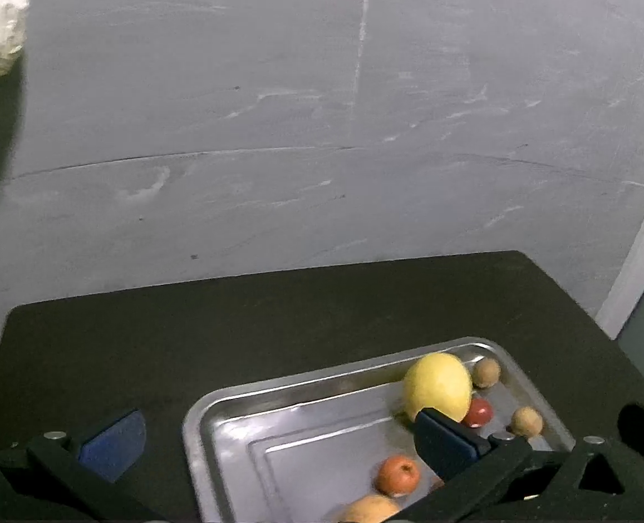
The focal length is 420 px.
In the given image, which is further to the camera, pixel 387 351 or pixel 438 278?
pixel 438 278

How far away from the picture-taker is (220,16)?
35.6 cm

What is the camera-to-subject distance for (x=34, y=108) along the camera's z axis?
1.075 feet

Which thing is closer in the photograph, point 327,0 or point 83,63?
point 83,63

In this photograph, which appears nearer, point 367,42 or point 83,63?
point 83,63

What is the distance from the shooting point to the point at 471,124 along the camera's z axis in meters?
0.534

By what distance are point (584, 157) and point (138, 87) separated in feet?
2.405

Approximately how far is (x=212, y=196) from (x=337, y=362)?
0.234 m

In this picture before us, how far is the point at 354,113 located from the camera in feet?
1.545

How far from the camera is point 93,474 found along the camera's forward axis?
0.224 ft

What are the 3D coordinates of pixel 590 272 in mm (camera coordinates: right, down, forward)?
(656, 8, 859)

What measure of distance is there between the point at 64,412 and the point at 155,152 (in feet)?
0.911

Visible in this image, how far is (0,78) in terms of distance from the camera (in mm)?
292

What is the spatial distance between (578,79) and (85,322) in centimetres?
80.1

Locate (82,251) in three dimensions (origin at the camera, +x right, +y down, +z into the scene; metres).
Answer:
(-0.280, -0.018, 0.430)

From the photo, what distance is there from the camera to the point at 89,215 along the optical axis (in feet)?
1.356

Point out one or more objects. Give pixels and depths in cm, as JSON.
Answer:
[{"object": "steel tray", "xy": [229, 428], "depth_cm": 31.2}, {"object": "black table", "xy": [275, 329], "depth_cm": 42.1}, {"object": "small red fruit", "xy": [478, 412], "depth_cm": 32.5}, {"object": "yellow lemon", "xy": [437, 387], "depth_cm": 30.4}]

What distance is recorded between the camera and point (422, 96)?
48.7 centimetres
